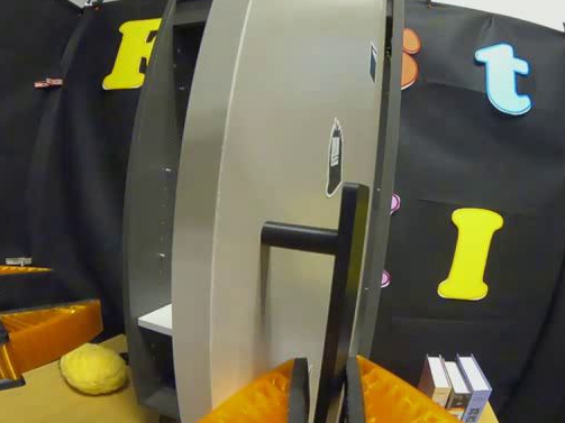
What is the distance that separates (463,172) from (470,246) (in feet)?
0.749

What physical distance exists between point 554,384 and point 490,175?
0.743 meters

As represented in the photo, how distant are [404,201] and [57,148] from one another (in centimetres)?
108.2

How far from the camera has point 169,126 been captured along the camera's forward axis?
1.872ft

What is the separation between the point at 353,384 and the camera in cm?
10.6

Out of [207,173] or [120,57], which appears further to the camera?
[120,57]

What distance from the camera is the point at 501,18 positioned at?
81.1 centimetres

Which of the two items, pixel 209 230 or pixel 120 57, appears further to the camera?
pixel 120 57

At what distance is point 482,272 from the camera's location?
0.862 meters

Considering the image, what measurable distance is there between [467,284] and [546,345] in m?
0.359

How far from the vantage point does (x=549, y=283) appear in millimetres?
811

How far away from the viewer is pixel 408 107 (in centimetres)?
88.6

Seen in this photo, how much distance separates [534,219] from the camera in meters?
0.820

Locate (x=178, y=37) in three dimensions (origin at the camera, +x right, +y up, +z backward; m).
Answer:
(-0.188, 0.334, -0.536)

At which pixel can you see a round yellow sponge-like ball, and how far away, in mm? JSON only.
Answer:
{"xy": [94, 369], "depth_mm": 646}

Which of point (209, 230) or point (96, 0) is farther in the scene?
point (96, 0)

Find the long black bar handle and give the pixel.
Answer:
[345,291]

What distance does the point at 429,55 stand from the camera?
867 millimetres

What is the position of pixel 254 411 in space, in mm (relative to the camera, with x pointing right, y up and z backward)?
(-10, -69, -94)
